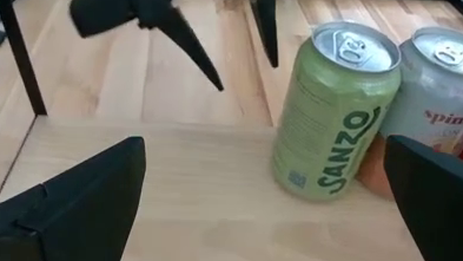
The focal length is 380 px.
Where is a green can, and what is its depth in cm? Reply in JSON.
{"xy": [345, 82], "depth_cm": 22.1}
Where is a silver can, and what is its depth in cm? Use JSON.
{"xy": [450, 64], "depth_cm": 23.5}
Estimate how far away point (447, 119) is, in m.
0.238
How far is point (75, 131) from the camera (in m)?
0.325
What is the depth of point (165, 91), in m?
0.433
